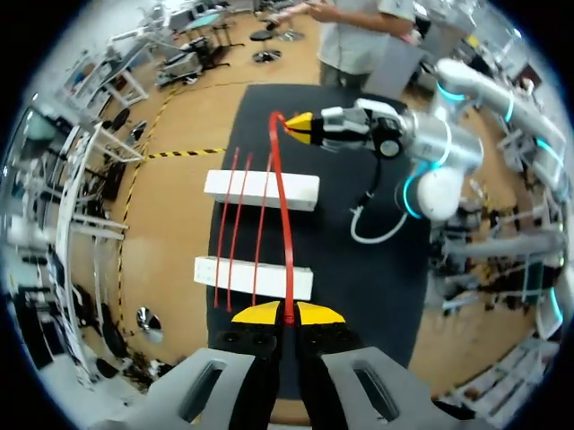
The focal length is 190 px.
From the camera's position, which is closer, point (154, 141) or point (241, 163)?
point (241, 163)

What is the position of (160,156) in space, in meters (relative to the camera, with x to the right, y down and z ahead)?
(-1.301, -0.647, 1.477)

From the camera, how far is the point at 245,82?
1.59 metres

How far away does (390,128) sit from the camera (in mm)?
232

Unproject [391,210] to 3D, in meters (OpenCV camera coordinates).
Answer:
(0.305, -0.035, 0.522)

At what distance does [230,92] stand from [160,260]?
1759 millimetres

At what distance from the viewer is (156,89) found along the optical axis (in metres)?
1.72

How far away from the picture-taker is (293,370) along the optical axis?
454 mm

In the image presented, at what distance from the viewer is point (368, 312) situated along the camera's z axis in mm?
477

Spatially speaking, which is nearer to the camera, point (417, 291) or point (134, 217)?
point (417, 291)

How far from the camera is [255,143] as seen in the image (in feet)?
1.89

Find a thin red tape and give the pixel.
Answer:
(286, 229)

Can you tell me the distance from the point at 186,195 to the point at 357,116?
58.51 inches

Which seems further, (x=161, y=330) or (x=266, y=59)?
(x=266, y=59)

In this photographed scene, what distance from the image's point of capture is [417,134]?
0.793 ft

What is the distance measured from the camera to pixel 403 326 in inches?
18.07

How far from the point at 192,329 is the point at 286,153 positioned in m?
1.51

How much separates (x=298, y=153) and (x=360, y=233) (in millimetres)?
306
